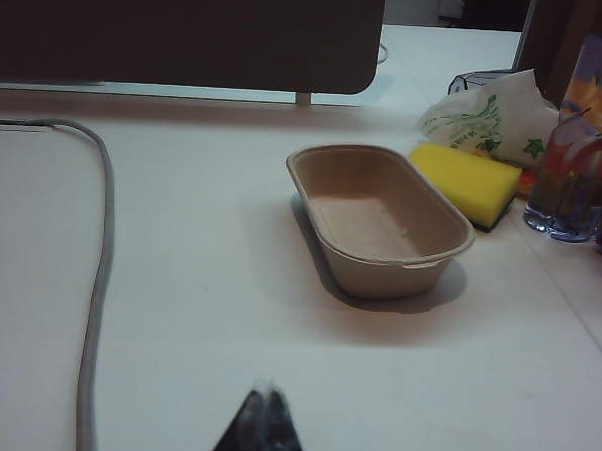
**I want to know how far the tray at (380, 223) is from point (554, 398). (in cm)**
My estimate is 19.0 cm.

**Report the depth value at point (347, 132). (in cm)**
Maybe 59.1 cm.

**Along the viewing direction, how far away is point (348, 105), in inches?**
26.8 in from the camera.

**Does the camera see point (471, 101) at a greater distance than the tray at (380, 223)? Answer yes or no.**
yes

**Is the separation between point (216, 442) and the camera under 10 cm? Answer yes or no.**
no

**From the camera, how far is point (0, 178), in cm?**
It's 45.3 cm away.

